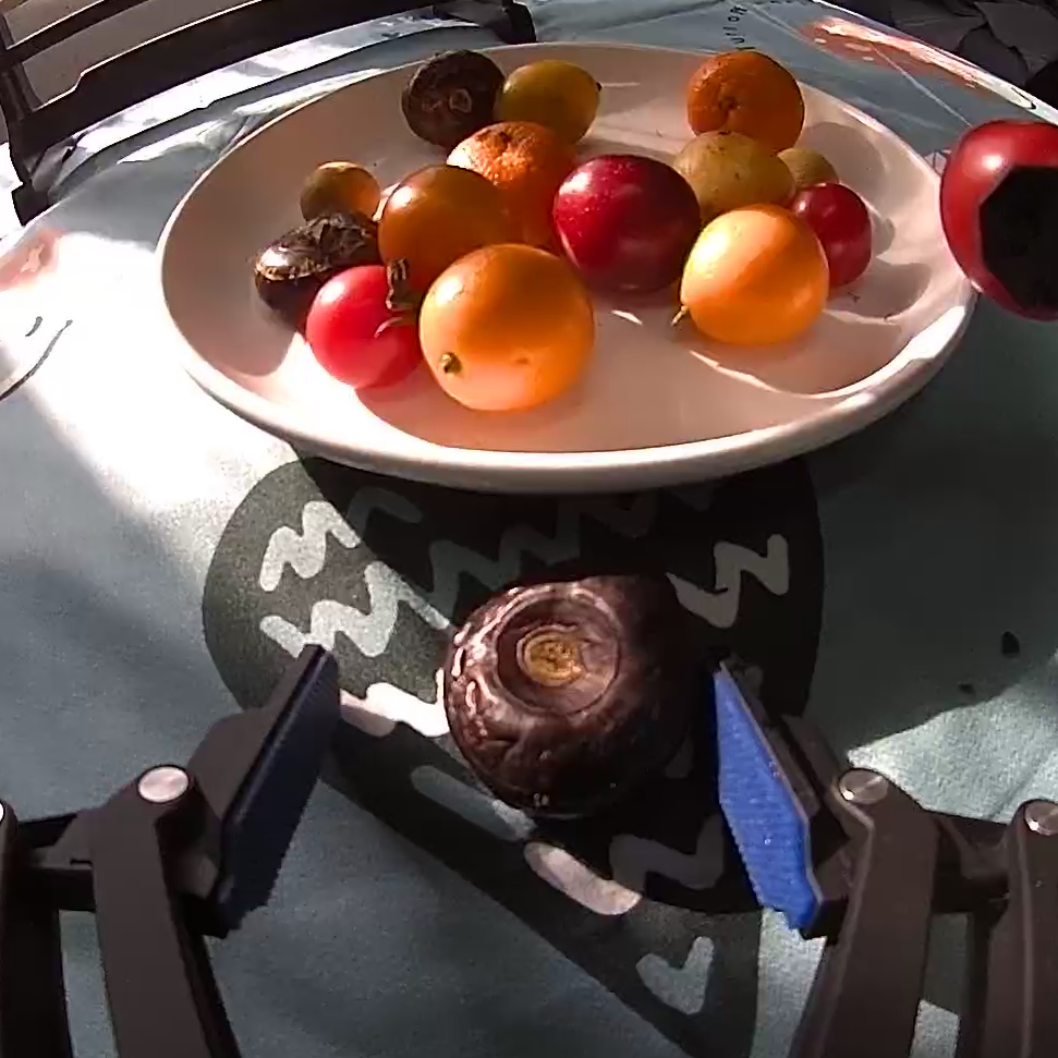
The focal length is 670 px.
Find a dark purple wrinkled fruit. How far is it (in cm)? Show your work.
Pixel: (569, 682)
Opposite edges: (446, 713), (697, 685)
Size in pixels = sqrt((697 - 446)^2 + (713 - 685)^2) = 253 px
Physical size: about 4.2 cm
Distance from the camera = focal length * physical size / size in pixels = 670 * 4.2 / 253 = 11.1 cm
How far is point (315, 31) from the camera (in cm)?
37.7
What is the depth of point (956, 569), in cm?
12.9
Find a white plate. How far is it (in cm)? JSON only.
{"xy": [666, 406], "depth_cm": 15.6}
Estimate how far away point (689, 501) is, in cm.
14.9
